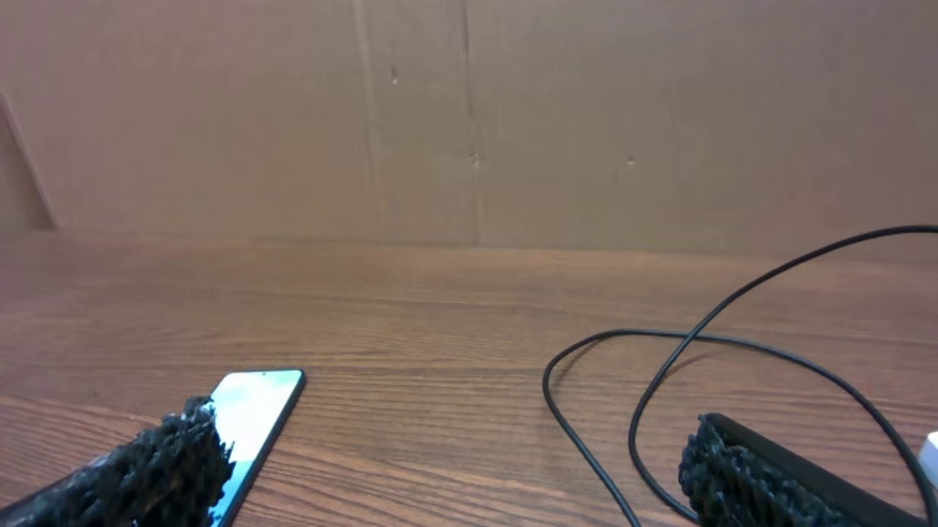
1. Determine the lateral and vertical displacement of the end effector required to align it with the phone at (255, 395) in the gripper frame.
0.175 metres to the left / 0.193 metres down
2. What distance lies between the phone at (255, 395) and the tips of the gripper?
0.353 metres
